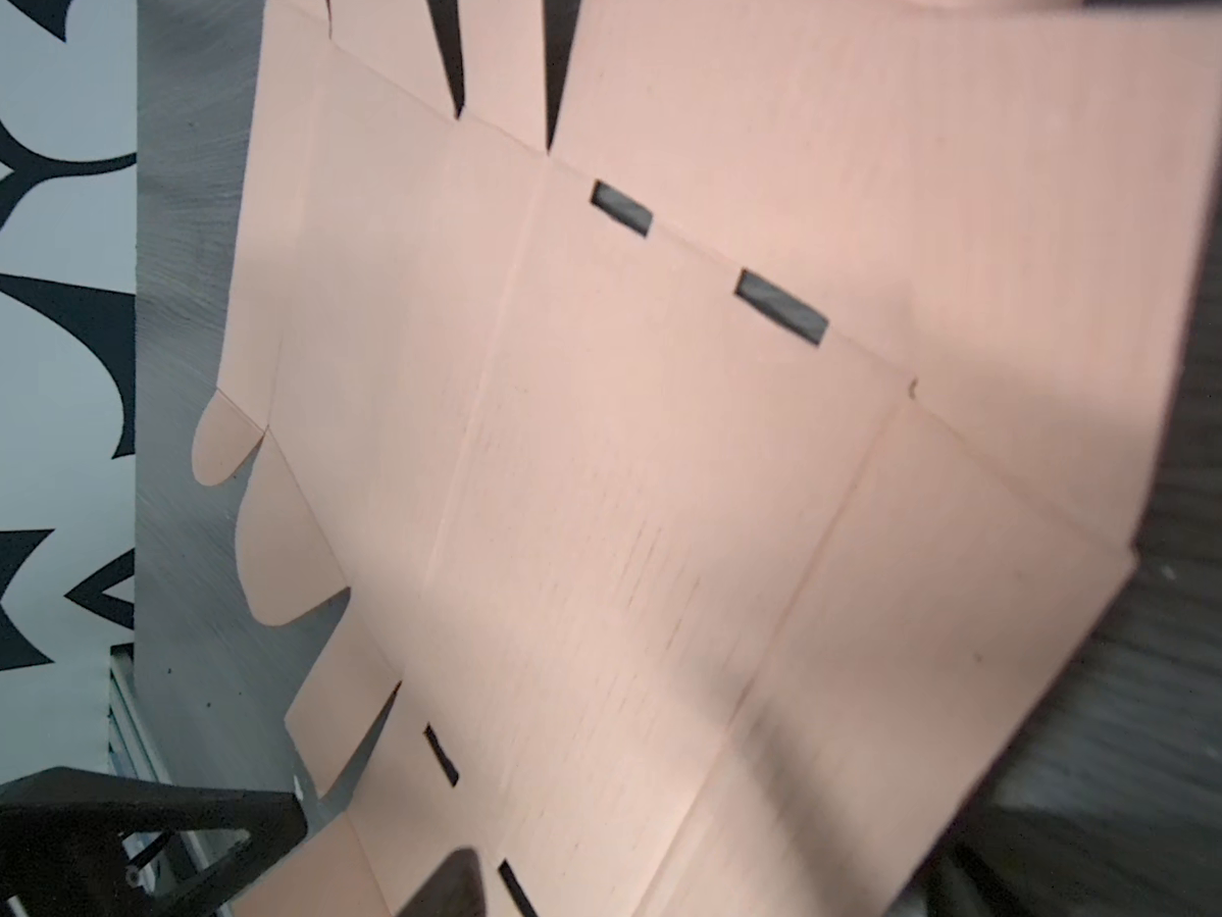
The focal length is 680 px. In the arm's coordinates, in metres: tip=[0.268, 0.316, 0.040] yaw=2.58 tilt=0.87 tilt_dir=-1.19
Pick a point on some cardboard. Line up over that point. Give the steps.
Cardboard: at (719, 393)
Going straight down, the gripper lands at: (801, 825)
Offset right in the picture ≈ -0.013 m
Offset up in the picture ≈ 0.065 m
Picture right, in the arm's axes = (cos(yaw), sin(yaw)) = (cos(2.58), sin(2.58)) = (-0.846, 0.533)
Picture up, in the arm's axes = (-sin(yaw), cos(yaw)) = (-0.533, -0.846)
Move = offset right × picture right + offset up × picture up = -0.013 × (-0.846, 0.533) + 0.065 × (-0.533, -0.846) = (-0.024, -0.062) m
Goal = tip + move = (0.268, 0.316) + (-0.024, -0.062) = (0.244, 0.254) m
Distance to move = √((-0.024)² + (-0.062)²) = 0.066 m
Lined up before the move (within 0.02 m)? 0.066 ≥ 0.02, so no
